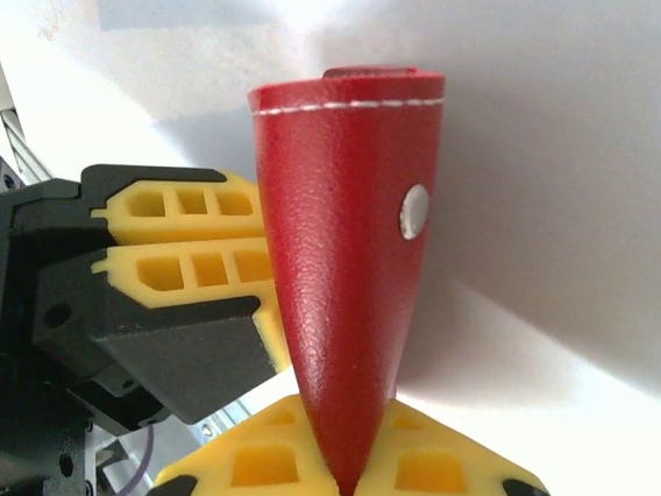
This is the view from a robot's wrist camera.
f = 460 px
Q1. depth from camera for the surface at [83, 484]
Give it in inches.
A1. I'd say 4.4 in.

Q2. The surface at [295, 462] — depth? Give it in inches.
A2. About 2.7 in from the camera.

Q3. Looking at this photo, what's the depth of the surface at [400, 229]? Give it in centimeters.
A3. 6.1 cm from the camera.

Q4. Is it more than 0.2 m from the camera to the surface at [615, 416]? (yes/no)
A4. No

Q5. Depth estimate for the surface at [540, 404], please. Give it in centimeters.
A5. That's 10.7 cm.

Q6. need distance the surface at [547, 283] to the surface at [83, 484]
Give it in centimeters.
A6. It comes to 11.9 cm.

